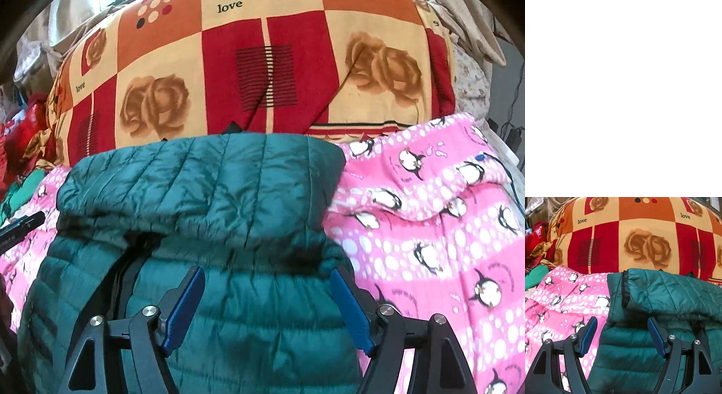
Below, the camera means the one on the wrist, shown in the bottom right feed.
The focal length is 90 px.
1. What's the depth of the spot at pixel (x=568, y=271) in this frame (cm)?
The camera is 38 centimeters from the spot at pixel (x=568, y=271).
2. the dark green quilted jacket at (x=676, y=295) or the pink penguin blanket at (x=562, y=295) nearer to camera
The dark green quilted jacket.
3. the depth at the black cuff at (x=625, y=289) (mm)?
193 millimeters or so.
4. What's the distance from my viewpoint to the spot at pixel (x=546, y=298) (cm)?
Looks like 26 centimeters.
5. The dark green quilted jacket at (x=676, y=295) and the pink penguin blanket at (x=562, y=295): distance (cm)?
~36 centimeters
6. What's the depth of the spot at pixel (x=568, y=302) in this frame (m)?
0.27 meters or so.
